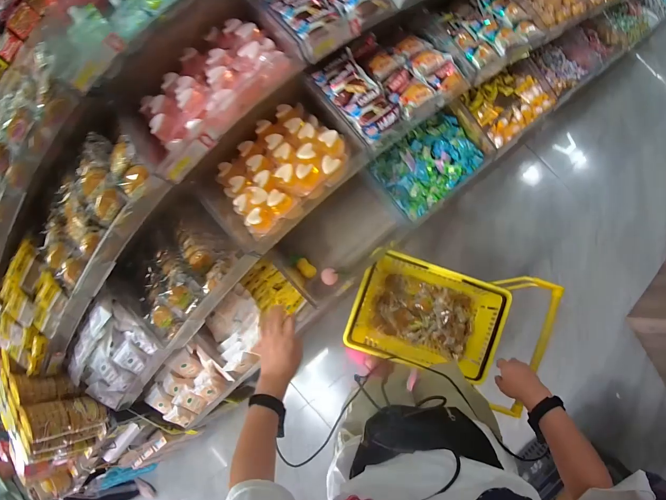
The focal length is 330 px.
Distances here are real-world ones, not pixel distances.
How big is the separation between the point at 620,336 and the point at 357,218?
1283 millimetres

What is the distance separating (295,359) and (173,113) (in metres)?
0.493

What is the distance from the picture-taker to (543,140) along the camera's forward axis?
52.02 inches

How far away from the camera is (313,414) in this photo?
131.0cm

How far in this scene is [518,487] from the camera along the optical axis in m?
0.295

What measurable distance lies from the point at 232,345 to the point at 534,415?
695 mm

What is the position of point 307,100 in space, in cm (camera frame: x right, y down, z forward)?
(-6.7, -32.9, 66.7)

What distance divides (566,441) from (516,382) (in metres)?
0.166

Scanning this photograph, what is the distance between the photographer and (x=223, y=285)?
0.636 metres

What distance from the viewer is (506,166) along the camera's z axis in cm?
128.8

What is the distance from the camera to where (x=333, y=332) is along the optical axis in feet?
4.834

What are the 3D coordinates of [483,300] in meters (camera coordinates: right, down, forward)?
(0.472, 0.159, 0.938)

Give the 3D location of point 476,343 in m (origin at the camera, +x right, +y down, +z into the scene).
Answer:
(0.428, 0.287, 0.889)

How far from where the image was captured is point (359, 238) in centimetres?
86.1

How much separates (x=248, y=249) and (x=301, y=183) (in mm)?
163

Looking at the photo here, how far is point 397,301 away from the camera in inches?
39.96

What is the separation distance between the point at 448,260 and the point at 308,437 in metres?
1.052

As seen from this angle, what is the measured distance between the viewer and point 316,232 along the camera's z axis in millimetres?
922
